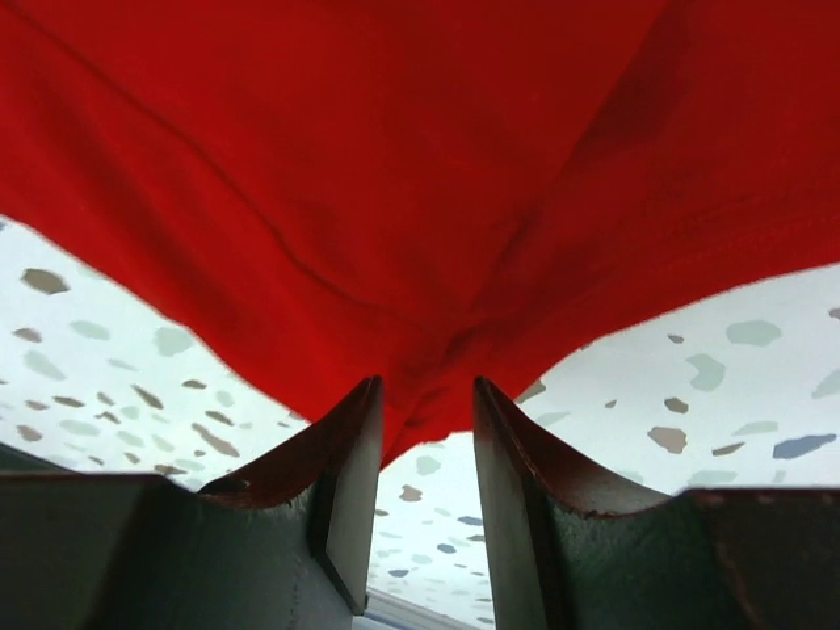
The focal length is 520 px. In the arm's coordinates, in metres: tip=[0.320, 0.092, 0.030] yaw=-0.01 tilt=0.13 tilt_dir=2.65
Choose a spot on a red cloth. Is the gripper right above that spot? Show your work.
Red cloth: at (429, 193)
Spot straight below the gripper: (431, 349)
Offset right in the picture: about -0.002 m
Offset up in the picture: about 0.052 m
Picture right, in the arm's axes = (cos(yaw), sin(yaw)) = (cos(-0.01), sin(-0.01)) = (1.000, -0.010)
Picture up, in the arm's axes = (-sin(yaw), cos(yaw)) = (0.010, 1.000)
Move = offset right * picture right + offset up * picture up = -0.002 * (1.000, -0.010) + 0.052 * (0.010, 1.000) = (-0.001, 0.052) m
Goal = tip + move = (0.320, 0.092) + (-0.001, 0.052) = (0.319, 0.144) m
Distance to move = sqrt((-0.001)^2 + 0.052^2) = 0.052 m
Lined up (within 0.02 m)? 0.052 >= 0.02, so no
